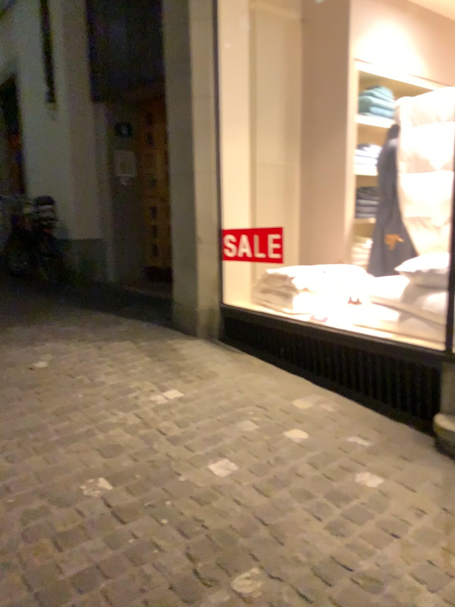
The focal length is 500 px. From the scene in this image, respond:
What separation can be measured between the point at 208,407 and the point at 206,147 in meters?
2.06

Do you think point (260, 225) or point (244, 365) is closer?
point (244, 365)

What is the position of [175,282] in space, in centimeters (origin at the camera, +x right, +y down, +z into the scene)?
(-40, -12, 390)

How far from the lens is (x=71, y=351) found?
360 cm

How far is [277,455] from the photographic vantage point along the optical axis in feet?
7.41

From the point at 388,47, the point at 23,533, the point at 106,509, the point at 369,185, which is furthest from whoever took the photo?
the point at 369,185

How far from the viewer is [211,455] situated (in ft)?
7.38

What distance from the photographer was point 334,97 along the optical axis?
13.3 feet

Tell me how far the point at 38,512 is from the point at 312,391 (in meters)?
1.68

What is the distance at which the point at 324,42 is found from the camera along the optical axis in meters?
3.99

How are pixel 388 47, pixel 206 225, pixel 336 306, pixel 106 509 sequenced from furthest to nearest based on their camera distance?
pixel 388 47 > pixel 206 225 > pixel 336 306 > pixel 106 509

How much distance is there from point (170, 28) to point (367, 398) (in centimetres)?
292

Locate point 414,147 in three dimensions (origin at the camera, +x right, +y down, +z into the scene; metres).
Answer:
(1.28, -1.02, 3.37)

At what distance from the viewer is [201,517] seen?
1.84 m

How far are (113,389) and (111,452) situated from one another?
73 centimetres

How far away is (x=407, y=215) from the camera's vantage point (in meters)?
3.57

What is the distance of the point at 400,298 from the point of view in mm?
2861

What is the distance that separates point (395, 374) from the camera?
270 centimetres

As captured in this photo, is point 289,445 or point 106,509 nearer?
point 106,509

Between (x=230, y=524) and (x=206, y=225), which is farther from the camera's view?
(x=206, y=225)

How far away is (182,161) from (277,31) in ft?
4.57

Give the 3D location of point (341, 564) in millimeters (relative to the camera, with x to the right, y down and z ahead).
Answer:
(374, 872, 1618)

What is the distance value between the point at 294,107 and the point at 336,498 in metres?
3.43
